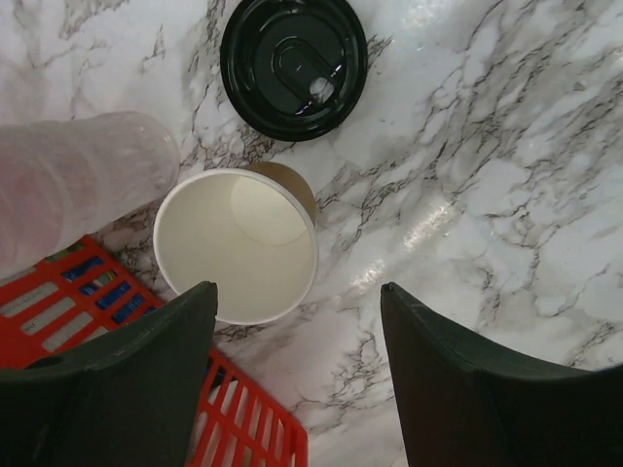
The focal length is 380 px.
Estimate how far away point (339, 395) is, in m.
0.343
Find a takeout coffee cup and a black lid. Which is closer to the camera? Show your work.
Takeout coffee cup: pixel (235, 228), depth ≈ 29.1 cm
Black lid: pixel (293, 53), depth ≈ 23.9 cm
Depths: 23.9 < 29.1
Closer to the camera: black lid
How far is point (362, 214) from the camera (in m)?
0.277
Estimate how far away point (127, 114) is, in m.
0.257
